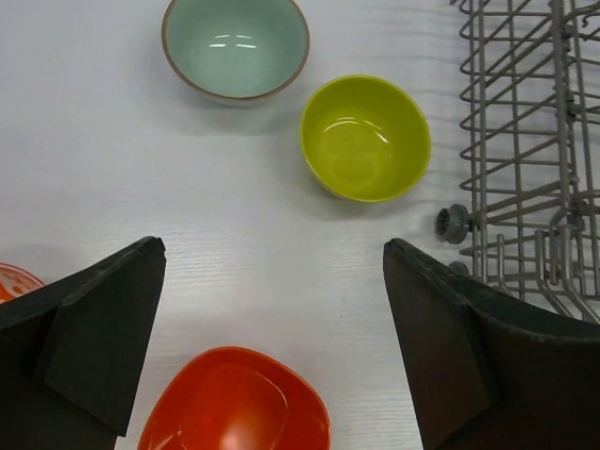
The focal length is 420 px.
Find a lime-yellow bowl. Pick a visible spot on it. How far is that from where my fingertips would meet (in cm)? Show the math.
Where the fingertips would meet: pixel (275, 246), depth ~ 14.9 cm
Lime-yellow bowl: pixel (365, 133), depth ~ 39.1 cm
Ahead = object depth - fingertip depth = 39.1 - 14.9 = 24.2 cm
Right of the fingertips ~ 7.5 cm
Down from the fingertips ~ -7.9 cm
Distance = sqrt(ahead**2 + right**2 + down**2) = sqrt(24.2**2 + 7.5**2 + (-7.9)**2) = 26.5 cm
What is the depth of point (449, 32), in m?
0.445
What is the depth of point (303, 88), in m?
0.403
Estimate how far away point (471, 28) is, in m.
0.427
